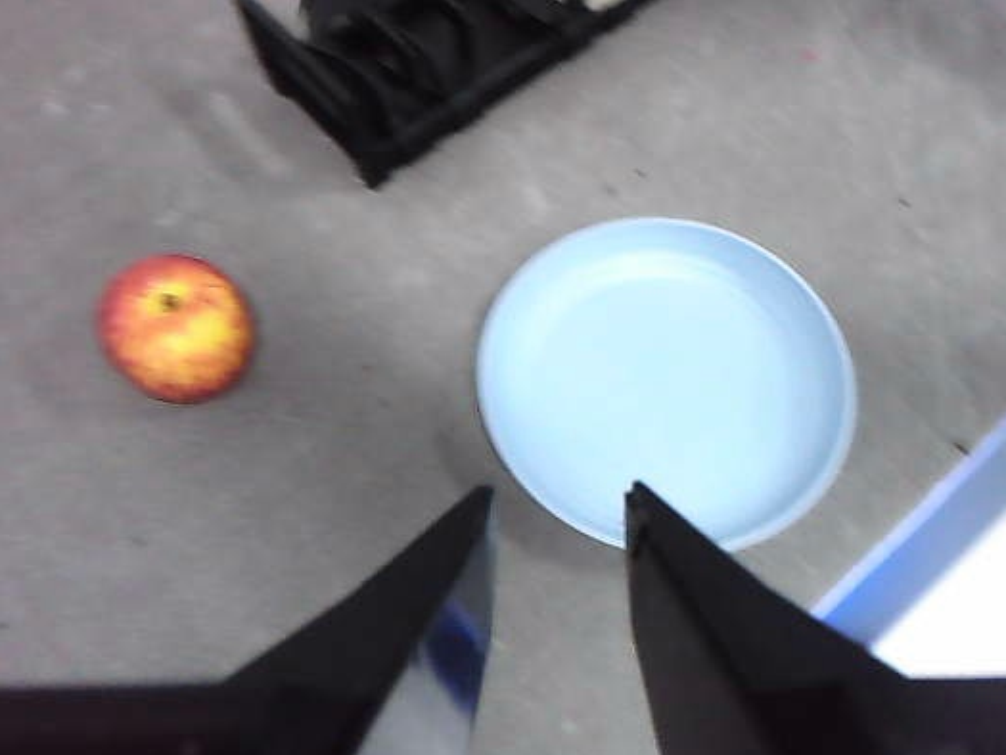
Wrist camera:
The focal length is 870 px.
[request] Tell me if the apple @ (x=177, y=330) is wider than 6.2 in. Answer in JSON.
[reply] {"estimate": false}
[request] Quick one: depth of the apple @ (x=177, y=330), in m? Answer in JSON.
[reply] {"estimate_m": 0.442}
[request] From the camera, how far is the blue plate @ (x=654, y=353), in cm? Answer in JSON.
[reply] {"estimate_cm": 49.0}
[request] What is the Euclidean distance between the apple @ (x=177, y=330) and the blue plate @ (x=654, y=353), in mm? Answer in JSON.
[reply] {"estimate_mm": 252}
